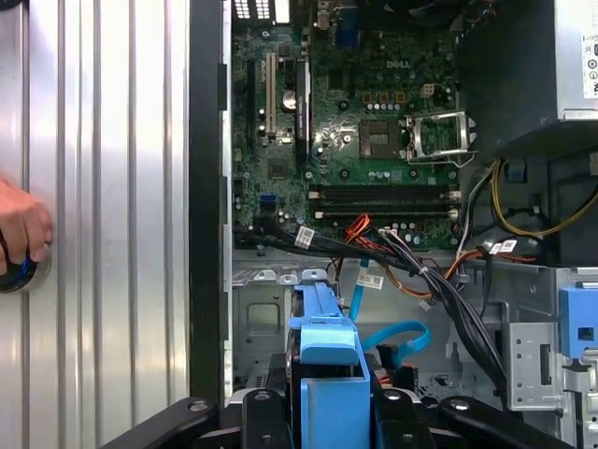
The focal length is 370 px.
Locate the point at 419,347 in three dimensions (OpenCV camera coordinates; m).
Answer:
(0.079, 0.077, 0.238)

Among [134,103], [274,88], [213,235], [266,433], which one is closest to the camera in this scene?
[266,433]

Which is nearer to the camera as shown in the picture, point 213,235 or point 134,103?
point 213,235

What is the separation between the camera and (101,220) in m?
0.41

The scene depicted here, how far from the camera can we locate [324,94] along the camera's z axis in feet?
1.33

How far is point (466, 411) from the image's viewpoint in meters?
0.11

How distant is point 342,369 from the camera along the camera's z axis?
0.12m

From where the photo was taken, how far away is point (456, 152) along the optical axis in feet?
1.26

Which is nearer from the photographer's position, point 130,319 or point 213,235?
point 213,235

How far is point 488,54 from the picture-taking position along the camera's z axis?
0.36m

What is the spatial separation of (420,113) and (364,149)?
0.07 m

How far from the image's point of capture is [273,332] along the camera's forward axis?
40.8 cm

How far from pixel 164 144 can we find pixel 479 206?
36.1 centimetres

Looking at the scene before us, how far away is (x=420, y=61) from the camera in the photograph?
0.41m

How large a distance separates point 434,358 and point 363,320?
0.09 m

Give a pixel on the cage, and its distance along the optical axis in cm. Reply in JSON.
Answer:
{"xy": [534, 367], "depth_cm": 25.5}

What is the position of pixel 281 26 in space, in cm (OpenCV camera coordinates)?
(-1.7, -22.3, 40.7)

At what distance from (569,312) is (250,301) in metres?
0.29
